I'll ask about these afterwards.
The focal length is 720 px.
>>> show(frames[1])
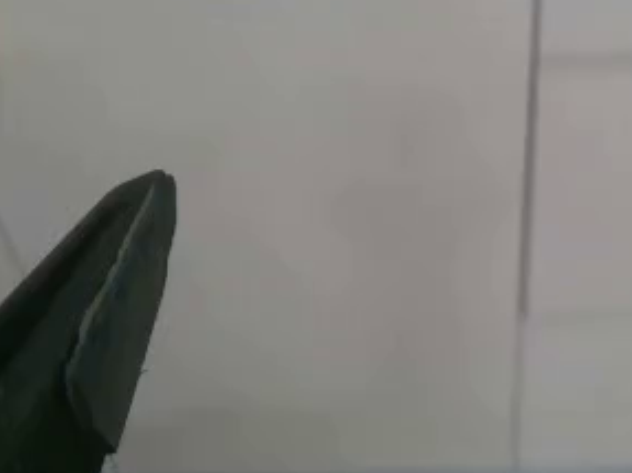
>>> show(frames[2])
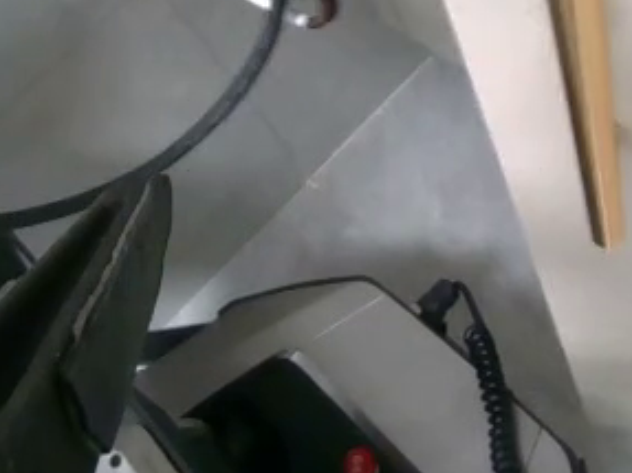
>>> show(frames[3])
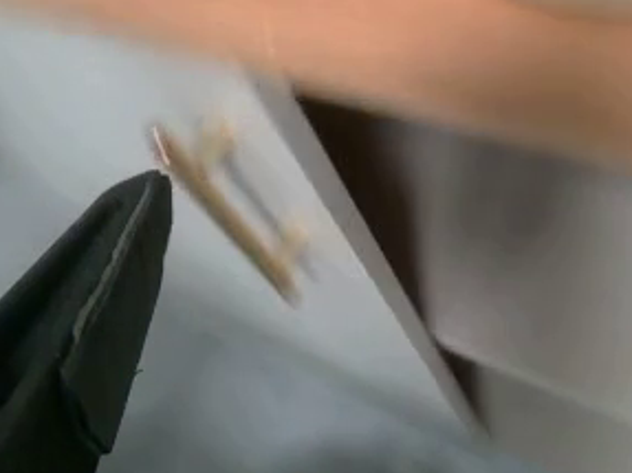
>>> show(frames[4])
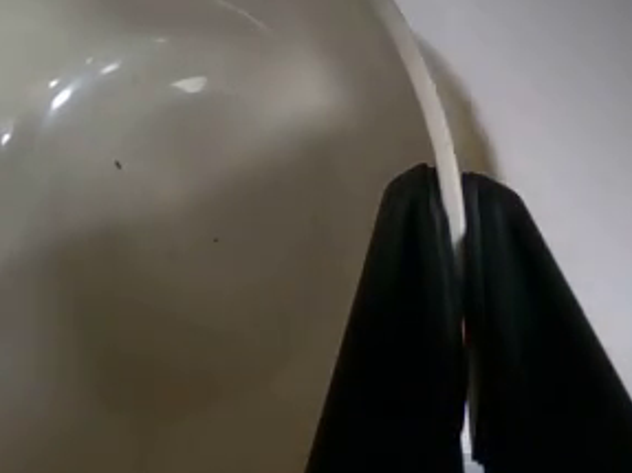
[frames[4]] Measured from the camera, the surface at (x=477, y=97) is 20.0 cm away.
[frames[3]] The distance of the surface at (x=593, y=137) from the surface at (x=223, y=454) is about 92.9 cm.
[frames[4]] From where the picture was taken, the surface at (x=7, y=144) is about 18.1 cm away.
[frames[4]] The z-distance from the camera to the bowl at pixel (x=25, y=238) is 18.3 cm.
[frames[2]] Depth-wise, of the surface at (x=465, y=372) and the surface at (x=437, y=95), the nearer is the surface at (x=465, y=372).
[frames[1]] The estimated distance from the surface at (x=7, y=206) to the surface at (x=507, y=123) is 37.6 cm.
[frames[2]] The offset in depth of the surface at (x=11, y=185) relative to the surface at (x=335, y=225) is -17.2 cm.
